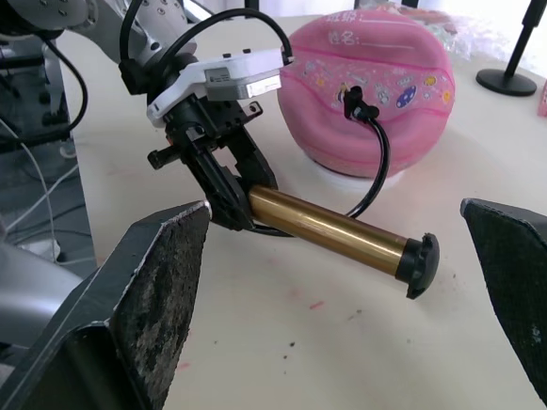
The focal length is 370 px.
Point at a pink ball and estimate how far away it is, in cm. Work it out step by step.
Location: (379, 52)
Opposite edges: (278, 93), (454, 93)
Size in the image = 454 - 278 = 176 px
Real size ≈ 15.5 cm
Depth = focal length × real size / size in the image = 370 × 15.5 / 176 = 32.6 cm
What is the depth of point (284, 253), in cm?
29.0
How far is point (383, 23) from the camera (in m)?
0.33
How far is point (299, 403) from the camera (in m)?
0.21
